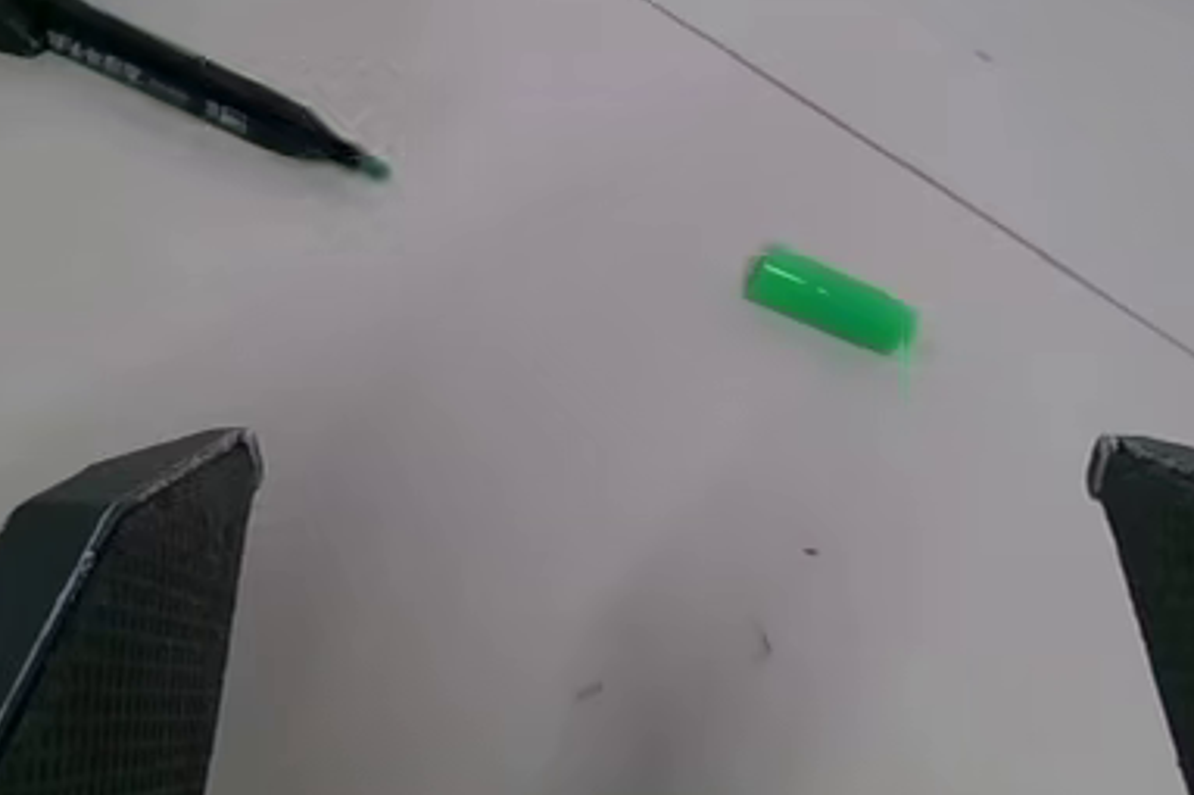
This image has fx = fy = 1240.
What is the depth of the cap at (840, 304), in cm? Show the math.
True span: about 3.9 cm
Edge pixels: (748, 265), (914, 336)
Span in pixels = sqrt((914 - 748)^2 + (336 - 265)^2) = 181 px
Distance from the camera = focal length * true span / span in pixels = 1240 * 3.9 / 181 = 26.7 cm
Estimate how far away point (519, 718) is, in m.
0.181
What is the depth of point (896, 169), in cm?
31.3
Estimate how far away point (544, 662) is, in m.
0.190
